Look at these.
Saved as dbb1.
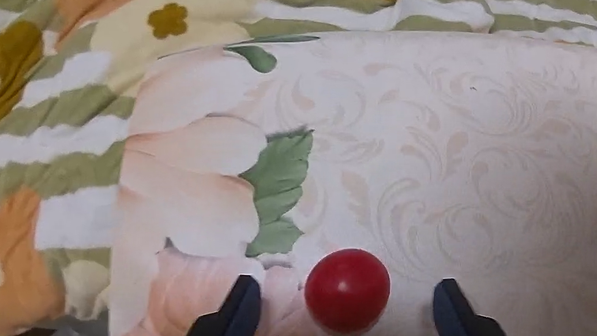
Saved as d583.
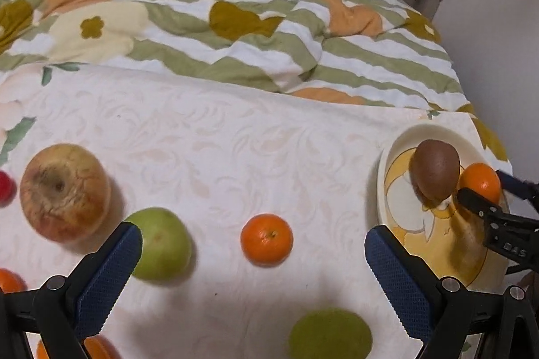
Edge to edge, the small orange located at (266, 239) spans 37 mm.
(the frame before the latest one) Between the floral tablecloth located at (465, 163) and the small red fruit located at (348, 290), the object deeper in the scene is the floral tablecloth.
